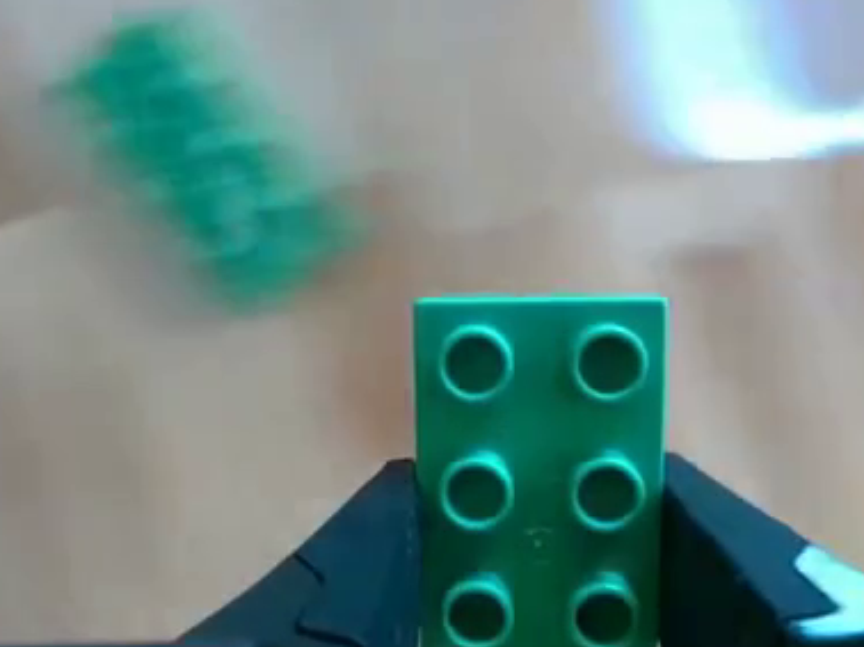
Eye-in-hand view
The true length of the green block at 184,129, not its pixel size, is 7 centimetres.
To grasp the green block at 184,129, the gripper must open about 4 centimetres.
